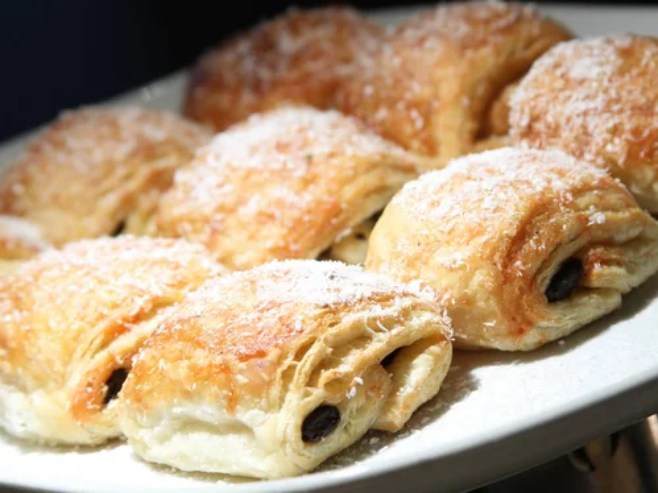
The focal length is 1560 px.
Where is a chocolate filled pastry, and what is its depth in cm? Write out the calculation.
Location: (284, 368)
Endpoints: (120, 413), (450, 326)
Span in pixels = sqrt((450 - 120)**2 + (413 - 326)**2) = 341 px
Physical span ~ 8.0 cm
Distance from the camera = focal length * physical span / span in pixels = 1560 * 8.0 / 341 = 36.6 cm
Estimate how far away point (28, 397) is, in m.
0.41
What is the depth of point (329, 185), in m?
0.44
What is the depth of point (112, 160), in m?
0.52
